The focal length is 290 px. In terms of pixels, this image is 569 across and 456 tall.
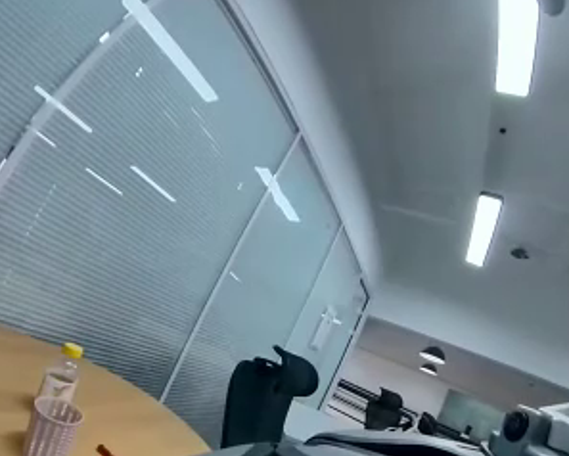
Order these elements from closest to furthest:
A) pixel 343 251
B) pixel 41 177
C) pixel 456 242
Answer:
pixel 41 177, pixel 343 251, pixel 456 242

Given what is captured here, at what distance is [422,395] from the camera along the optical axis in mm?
4742

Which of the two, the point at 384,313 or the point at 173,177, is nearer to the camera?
the point at 173,177

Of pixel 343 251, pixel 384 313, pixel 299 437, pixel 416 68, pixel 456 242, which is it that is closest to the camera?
pixel 299 437

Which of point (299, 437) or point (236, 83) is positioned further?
point (236, 83)

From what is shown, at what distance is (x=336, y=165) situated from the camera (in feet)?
7.97

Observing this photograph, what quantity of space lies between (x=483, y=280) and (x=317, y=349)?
112.82 inches

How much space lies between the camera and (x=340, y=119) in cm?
235.2

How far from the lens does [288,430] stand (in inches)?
44.37

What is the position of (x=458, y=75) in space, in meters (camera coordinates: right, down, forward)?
(1.400, -1.313, 2.188)

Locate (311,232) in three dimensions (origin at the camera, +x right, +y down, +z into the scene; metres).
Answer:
(0.215, 0.035, 2.351)

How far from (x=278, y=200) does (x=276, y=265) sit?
0.46 meters

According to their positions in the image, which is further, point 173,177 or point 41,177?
point 173,177

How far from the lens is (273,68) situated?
163.6 cm

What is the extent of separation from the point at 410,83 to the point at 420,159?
2.928 ft

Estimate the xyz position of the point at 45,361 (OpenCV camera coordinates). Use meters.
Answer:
(-0.735, 0.361, 0.656)

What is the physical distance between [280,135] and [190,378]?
1580 millimetres

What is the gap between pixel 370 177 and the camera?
3120 mm

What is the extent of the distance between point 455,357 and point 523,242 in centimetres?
260.4

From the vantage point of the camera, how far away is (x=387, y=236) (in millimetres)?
4098

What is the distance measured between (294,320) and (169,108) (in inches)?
73.07

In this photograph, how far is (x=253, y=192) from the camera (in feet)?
5.67

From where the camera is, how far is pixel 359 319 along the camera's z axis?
4.05m
